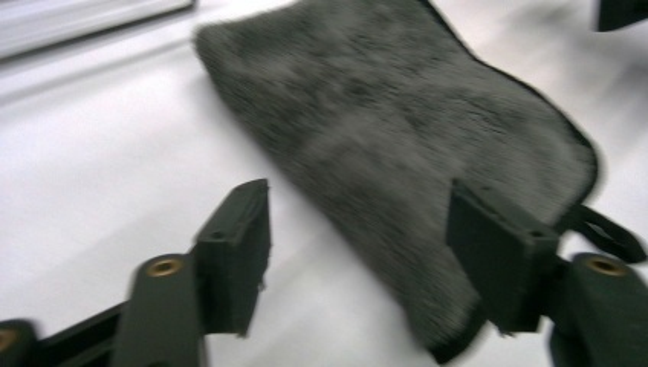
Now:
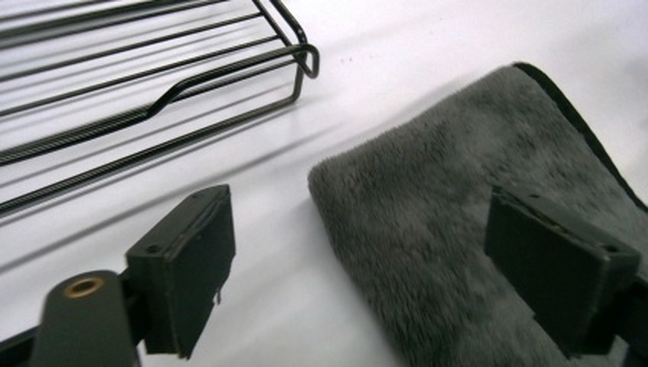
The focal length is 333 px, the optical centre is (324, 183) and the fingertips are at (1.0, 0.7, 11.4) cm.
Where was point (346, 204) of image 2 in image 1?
[224, 55]
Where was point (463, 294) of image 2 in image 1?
[317, 109]
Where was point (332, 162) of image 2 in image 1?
[211, 28]
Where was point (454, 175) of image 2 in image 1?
[319, 39]
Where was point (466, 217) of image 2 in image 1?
[327, 64]
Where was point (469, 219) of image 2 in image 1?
[329, 64]
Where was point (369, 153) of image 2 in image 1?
[244, 22]
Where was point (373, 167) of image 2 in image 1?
[248, 32]
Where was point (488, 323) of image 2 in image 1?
[337, 127]
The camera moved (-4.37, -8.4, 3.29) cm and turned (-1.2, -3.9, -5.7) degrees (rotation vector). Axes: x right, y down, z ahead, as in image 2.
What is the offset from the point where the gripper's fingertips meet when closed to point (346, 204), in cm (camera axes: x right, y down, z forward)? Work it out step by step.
Match in image 1: (224, 55)
Lens distortion: small
Without the rotation = (224, 55) rotated by (1.2, 3.9, 5.7) degrees = (261, 41)
Shift in y = 41 − 204 = -163 px
Pixels from centre = 41 − 183 = -142 px
Depth = (focal length × move down − pixels from centre × move ahead) ÷ shift = (333 × (-8.4) − (-142) × 3.29) ÷ (-163) = (-2797.2 − (-467.18)) ÷ (-163) = -2330.02 ÷ (-163) = 14.3 cm
Right of the camera = (x − centre x) × depth ÷ focal length = (346 − 324) × 14.3 ÷ 333 = 0.9 cm
Down from the camera = (y − centre y) × depth ÷ focal length = (204 − 183) × 14.3 ÷ 333 = 0.9 cm
Offset = (right, down, depth) − fingertips = (0.9, 0.9, 14.3) − (1.0, 0.7, 11.4) = (-0.1, 0.2, 2.9) cm
Between the fingers? no
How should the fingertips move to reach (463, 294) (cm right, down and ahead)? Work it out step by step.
Match in image 1: (317, 109)
Lens distortion: small
Without the rotation = (317, 109) rotated by (1.2, 3.9, 5.7) degrees = (347, 102)
Shift in y = 102 − 294 = -192 px
Pixels from centre = 102 − 183 = -81 px
Depth = (focal length × move down − pixels from centre × move ahead) ÷ shift = (333 × (-8.4) − (-81) × 3.29) ÷ (-192) = (-2797.2 − (-266.49)) ÷ (-192) = -2530.71 ÷ (-192) = 13.2 cm
Right of the camera = (x − centre x) × depth ÷ focal length = (463 − 324) × 13.2 ÷ 333 = 5.5 cm
Down from the camera = (y − centre y) × depth ÷ focal length = (294 − 183) × 13.2 ÷ 333 = 4.4 cm
Offset = (right, down, depth) − fingertips = (5.5, 4.4, 13.2) − (1.0, 0.7, 11.4) = (4.5, 3.7, 1.8) cm
Between the fingers? no
